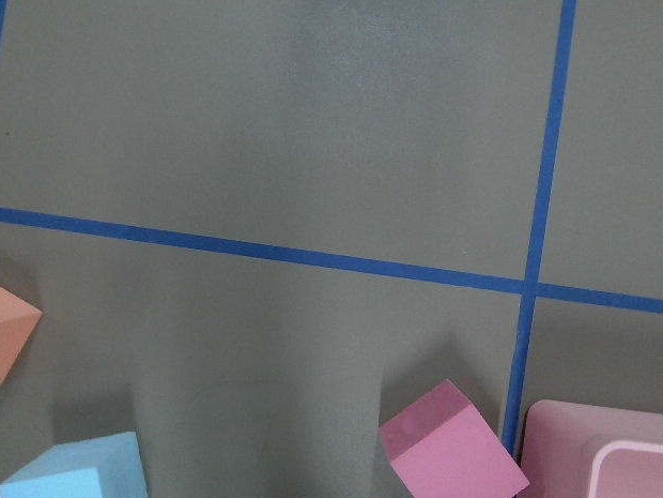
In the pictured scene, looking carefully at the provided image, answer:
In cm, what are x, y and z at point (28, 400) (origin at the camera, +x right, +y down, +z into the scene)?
(-21.3, 10.6, 34.5)

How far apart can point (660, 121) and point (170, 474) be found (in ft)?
1.394

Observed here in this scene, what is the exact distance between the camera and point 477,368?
34.8cm

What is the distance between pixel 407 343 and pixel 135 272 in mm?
197

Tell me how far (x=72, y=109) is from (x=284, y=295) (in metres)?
0.197

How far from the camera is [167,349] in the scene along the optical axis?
34.6 centimetres

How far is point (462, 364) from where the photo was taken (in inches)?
13.70

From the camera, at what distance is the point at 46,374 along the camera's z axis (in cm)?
34.5

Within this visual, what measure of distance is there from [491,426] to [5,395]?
342mm

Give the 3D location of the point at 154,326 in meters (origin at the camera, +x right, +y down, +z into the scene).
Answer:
(-0.124, 0.054, 0.346)

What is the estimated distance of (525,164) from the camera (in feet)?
1.136

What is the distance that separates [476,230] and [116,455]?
278mm

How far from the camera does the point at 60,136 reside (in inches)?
13.54

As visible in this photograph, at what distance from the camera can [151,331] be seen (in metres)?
0.346

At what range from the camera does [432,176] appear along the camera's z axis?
34.6cm

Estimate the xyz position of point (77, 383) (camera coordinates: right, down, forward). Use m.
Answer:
(-0.178, 0.094, 0.346)

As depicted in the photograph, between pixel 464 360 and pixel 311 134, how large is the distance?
0.628 feet

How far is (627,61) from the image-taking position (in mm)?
346
